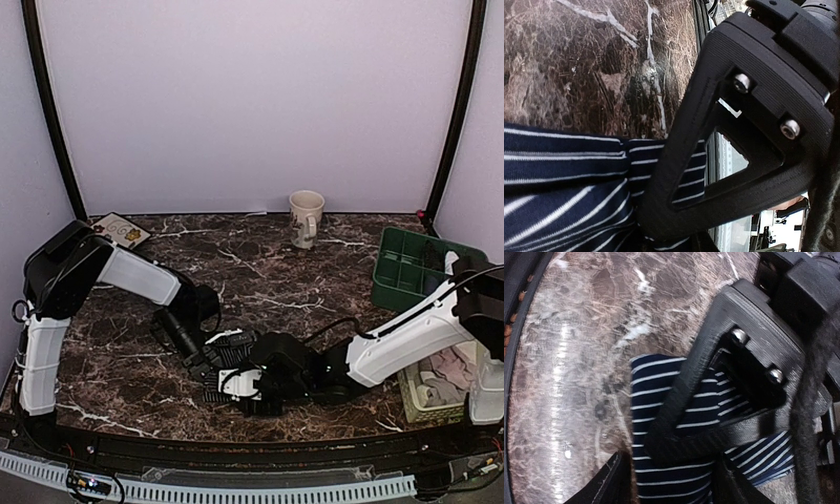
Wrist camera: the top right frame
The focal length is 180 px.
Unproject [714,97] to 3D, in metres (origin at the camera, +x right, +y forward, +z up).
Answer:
(0.016, 0.061, 0.010)

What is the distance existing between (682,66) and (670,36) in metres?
0.031

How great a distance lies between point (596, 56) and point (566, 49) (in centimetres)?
1.8

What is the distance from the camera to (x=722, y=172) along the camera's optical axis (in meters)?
0.232

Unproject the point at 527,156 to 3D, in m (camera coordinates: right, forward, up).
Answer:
(-0.042, 0.042, -0.009)

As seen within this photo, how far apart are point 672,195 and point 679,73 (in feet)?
0.392

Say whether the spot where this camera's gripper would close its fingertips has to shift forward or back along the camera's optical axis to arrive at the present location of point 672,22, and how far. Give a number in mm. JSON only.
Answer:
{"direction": "forward", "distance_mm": 68}

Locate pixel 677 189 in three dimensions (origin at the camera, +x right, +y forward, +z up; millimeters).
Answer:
(4, 66, -24)

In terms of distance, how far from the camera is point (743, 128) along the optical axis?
0.237ft

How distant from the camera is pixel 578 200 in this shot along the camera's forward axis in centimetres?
5.3

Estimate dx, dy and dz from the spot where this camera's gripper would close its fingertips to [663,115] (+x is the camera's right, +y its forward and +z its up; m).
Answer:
(-0.005, 0.036, 0.062)

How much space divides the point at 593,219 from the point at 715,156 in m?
0.190

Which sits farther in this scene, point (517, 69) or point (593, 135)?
point (593, 135)

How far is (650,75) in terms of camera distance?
11.9 cm

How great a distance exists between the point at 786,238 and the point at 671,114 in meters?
3.739

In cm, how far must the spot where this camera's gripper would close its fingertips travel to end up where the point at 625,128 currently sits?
5.9

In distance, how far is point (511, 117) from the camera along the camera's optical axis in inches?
1.76

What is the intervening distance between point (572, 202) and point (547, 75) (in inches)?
1.89

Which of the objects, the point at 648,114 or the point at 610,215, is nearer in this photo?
the point at 610,215

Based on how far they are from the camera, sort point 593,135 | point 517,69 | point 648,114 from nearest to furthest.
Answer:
point 517,69
point 593,135
point 648,114

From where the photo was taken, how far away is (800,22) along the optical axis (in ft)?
0.147

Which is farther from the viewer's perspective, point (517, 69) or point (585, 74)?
point (585, 74)

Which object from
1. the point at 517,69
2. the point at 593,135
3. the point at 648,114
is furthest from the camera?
the point at 648,114

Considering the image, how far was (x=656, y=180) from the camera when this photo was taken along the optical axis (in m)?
0.068

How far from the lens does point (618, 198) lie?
0.068 m

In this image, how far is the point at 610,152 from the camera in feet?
0.241

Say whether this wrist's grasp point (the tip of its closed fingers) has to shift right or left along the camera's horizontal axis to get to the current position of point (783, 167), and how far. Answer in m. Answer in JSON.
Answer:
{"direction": "right", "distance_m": 0.036}
